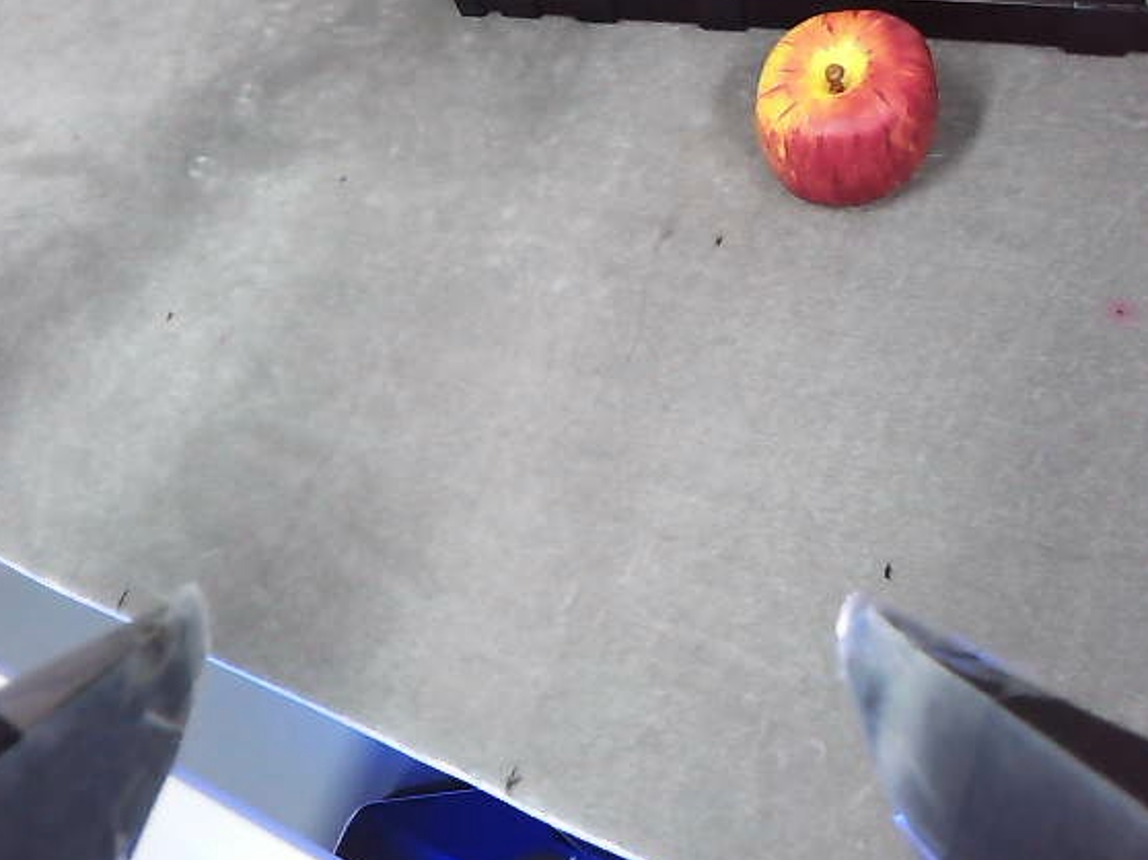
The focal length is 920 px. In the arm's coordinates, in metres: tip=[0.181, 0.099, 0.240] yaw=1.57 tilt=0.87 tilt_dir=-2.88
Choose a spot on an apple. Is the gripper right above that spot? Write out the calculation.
Apple: pixel (844, 79)
Spot straight below the gripper: (712, 791)
Gap right in the image ~ 0.079 m
Gap up in the image ~ 0.249 m
Image right, in the arm's axes = (cos(yaw), sin(yaw)) = (cos(1.57), sin(1.57)) = (0.001, 1.000)
Image up, in the arm's axes = (-sin(yaw), cos(yaw)) = (-1.000, 0.001)
Move = gap right * image right + gap up * image up = 0.079 * (0.001, 1.000) + 0.249 * (-1.000, 0.001) = (-0.249, 0.079) m
Goal = tip + move = (0.181, 0.099) + (-0.249, 0.079) = (-0.068, 0.178) m
Distance to move = sqrt((-0.249)**2 + 0.079**2) = 0.261 m
Lined up (within 0.02 m)? 0.261 >= 0.02, so no
